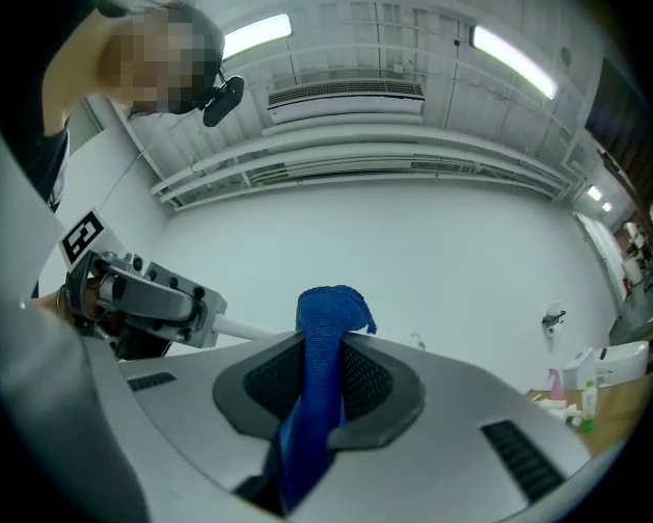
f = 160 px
Query: Check if the surface at x=266, y=253 is closer to camera than the surface at x=299, y=163. True or false?
Result: true
Query: The surface at x=212, y=270 — depth?
Result: around 110 centimeters
Query: 70 centimeters: is the surface at x=254, y=166 farther than that from the camera? True or false?
Result: true
Query: Camera distance of the surface at x=422, y=161?
Result: around 125 centimeters
Query: Depth of the surface at x=195, y=263 from the viewer?
Result: around 117 centimeters
Query: what is distance of the surface at x=393, y=203 to the camera
Result: around 123 centimeters
